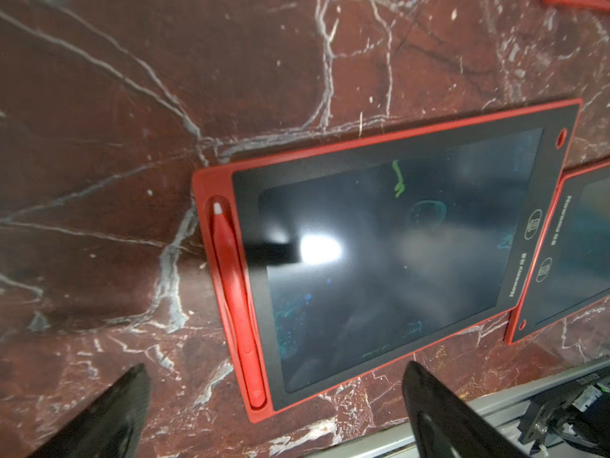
Gripper frame: the red-framed dark-screened writing tablet at (371,242)'s up/down offset from the tool axis? 2.0 cm up
In the end effector's frame, what displacement reaches the stylus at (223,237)? 2.2 cm to the left, 3.6 cm up and 3.3 cm forward
How far should I advance the hand so its fingertips are level with the red-framed dark-screened writing tablet at (371,242)? 5.5 cm
Where's the red-framed dark-screened writing tablet at (371,242) relative to the claw, left or right? Right
